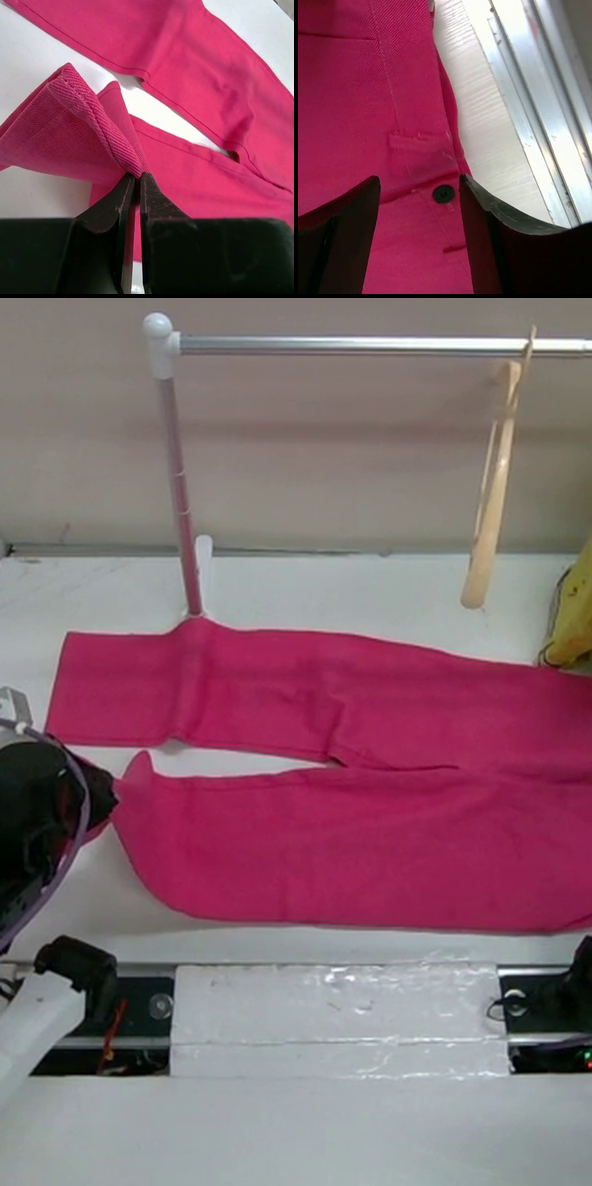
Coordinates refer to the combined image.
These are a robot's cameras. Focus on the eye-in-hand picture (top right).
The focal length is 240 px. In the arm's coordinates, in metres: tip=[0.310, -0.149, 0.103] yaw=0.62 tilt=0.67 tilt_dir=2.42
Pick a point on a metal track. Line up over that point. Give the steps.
Metal track: at (537, 92)
Where the gripper would land: (435, 154)
Error right in the picture ≈ 0.087 m
Error up in the picture ≈ 0.052 m
Picture right, in the arm's axes = (cos(yaw), sin(yaw)) = (cos(0.62), sin(0.62)) = (0.814, 0.581)
Picture up, in the arm's axes = (-sin(yaw), cos(yaw)) = (-0.581, 0.814)
Move = error right × picture right + error up × picture up = 0.087 × (0.814, 0.581) + 0.052 × (-0.581, 0.814) = (0.041, 0.093) m
Goal = tip + move = (0.310, -0.149) + (0.041, 0.093) = (0.351, -0.056) m
Distance to move = √(0.041² + 0.093²) = 0.102 m
Lined up to begin with (within 0.02 m)? 0.102 ≥ 0.02, so no
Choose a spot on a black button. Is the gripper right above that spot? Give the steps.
Black button: at (442, 194)
Where the gripper would land: (435, 154)
Error right in the picture ≈ 0.005 m
Error up in the picture ≈ -0.045 m
Picture right, in the arm's axes = (cos(yaw), sin(yaw)) = (cos(0.62), sin(0.62)) = (0.814, 0.581)
Picture up, in the arm's axes = (-sin(yaw), cos(yaw)) = (-0.581, 0.814)
Move = error right × picture right + error up × picture up = 0.005 × (0.814, 0.581) + (-0.045) × (-0.581, 0.814) = (0.030, -0.034) m
Goal = tip + move = (0.310, -0.149) + (0.030, -0.034) = (0.340, -0.183) m
Distance to move = √(0.030² + (-0.034)²) = 0.045 m
Lined up (within 0.02 m)? 0.045 ≥ 0.02, so no
